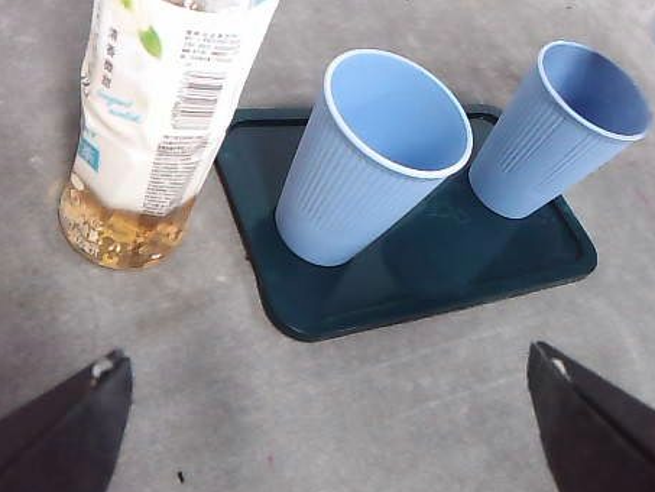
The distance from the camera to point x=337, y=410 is 36 centimetres.
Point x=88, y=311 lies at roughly 34 centimetres from the camera.
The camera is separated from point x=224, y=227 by 40 centimetres.
